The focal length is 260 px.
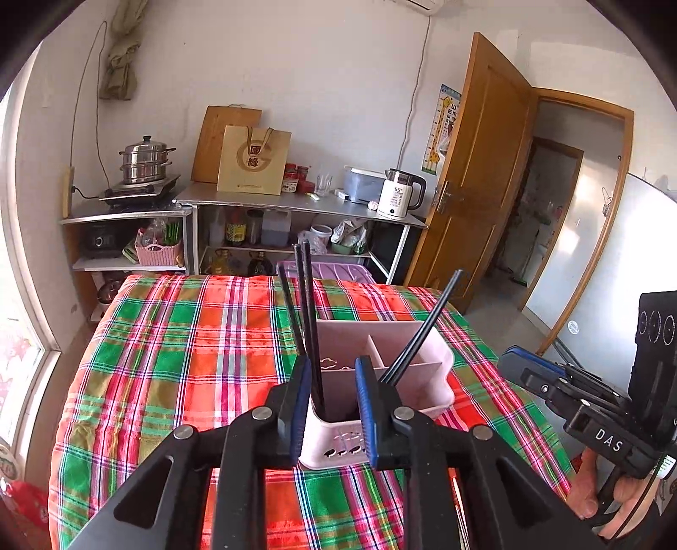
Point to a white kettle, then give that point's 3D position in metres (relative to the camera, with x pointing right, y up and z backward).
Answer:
(397,195), at (0.296, 0.478, -1.145)

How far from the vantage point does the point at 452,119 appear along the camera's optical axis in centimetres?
136.3

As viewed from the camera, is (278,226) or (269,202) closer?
(269,202)

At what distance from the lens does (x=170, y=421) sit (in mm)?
239

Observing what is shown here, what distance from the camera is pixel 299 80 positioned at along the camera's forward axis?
3.487 ft

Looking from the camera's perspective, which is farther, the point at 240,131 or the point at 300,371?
the point at 240,131

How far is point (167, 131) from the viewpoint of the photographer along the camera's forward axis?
99.6cm

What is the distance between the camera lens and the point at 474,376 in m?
0.42

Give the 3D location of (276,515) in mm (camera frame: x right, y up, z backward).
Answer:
(-60, -221, -187)

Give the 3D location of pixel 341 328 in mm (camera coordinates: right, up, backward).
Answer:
(6, -33, -261)

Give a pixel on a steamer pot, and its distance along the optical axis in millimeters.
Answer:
[143, 160], 812 millimeters

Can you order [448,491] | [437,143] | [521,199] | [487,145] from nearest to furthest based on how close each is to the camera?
[448,491], [487,145], [437,143], [521,199]

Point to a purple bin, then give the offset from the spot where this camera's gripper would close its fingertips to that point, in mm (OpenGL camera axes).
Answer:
[338,270], offset (18, 178, -1359)

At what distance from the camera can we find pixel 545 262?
2.12m

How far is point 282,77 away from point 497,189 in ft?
4.82

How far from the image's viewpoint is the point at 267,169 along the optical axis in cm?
108.8

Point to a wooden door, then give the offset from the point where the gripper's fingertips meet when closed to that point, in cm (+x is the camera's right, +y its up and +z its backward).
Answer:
(478, 178), offset (82.6, 71.6, -109.8)

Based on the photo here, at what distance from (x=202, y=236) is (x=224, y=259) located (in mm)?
255

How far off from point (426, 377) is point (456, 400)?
0.16m

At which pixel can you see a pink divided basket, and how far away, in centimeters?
(427, 380), 26.9 centimeters

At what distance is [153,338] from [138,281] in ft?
0.61

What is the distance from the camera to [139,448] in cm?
19.3
